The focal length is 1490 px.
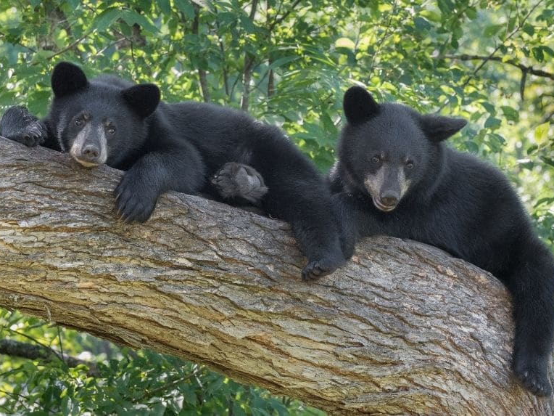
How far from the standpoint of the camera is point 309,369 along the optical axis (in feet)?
26.3

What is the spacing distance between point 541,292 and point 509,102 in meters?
22.2

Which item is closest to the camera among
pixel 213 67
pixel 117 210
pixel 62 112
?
pixel 117 210

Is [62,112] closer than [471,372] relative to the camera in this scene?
No

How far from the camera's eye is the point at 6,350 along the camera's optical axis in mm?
14551

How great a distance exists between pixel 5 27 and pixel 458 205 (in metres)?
5.33

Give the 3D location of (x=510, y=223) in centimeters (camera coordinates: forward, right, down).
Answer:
(1093, 170, 11)

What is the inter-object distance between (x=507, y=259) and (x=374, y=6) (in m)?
5.24

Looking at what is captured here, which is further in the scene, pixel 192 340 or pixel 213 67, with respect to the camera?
pixel 213 67

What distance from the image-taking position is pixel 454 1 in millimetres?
15353

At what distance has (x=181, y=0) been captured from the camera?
434 inches

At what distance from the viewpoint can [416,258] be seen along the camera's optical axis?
907 cm

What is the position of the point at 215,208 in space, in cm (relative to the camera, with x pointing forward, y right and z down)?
(851, -35, 0)

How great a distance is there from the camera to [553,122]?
699 inches

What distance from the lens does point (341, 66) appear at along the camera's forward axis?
1380 centimetres

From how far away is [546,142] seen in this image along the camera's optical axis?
1694 cm

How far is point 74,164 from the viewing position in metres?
8.23

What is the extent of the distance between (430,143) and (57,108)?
2.72 meters

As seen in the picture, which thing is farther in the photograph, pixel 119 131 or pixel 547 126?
pixel 547 126

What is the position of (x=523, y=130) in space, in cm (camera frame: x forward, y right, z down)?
(2902, 478, -150)

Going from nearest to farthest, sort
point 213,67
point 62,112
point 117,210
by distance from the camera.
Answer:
point 117,210 < point 62,112 < point 213,67

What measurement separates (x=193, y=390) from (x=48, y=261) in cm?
390

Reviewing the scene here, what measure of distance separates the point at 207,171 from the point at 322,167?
2.36 meters
